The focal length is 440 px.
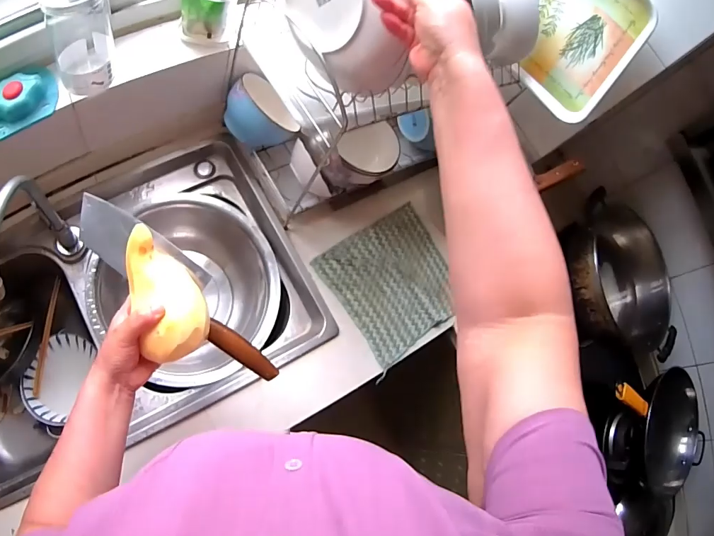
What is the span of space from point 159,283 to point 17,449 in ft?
1.868

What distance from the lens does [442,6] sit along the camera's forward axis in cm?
32.8

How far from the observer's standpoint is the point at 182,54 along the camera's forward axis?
1.831 feet

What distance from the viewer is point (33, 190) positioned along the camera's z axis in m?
0.420

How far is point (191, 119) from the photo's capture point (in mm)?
723

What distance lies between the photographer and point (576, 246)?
0.821m

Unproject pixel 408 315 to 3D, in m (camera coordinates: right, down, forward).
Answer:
(0.093, 0.083, 0.773)

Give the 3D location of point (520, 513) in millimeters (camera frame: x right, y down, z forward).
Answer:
(99, 134, 205)

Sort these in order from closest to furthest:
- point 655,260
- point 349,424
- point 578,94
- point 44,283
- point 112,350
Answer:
point 112,350, point 578,94, point 44,283, point 655,260, point 349,424

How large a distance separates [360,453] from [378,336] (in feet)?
1.342

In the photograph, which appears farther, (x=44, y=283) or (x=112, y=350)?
(x=44, y=283)

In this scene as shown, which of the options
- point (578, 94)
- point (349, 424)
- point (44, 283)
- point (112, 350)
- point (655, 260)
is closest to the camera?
point (112, 350)

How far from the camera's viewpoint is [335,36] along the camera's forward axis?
1.365 feet

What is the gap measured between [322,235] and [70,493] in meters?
0.564

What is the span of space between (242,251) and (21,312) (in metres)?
0.480

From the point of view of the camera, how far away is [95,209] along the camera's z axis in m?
0.447

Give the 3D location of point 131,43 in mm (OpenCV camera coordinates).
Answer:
(-318, -346, 522)

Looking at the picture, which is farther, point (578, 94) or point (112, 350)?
point (578, 94)

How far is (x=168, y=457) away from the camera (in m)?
0.307

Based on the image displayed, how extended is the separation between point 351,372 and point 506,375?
1.482ft

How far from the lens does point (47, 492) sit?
0.311 meters

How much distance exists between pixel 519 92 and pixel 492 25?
0.763 ft

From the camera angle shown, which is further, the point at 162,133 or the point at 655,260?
the point at 655,260
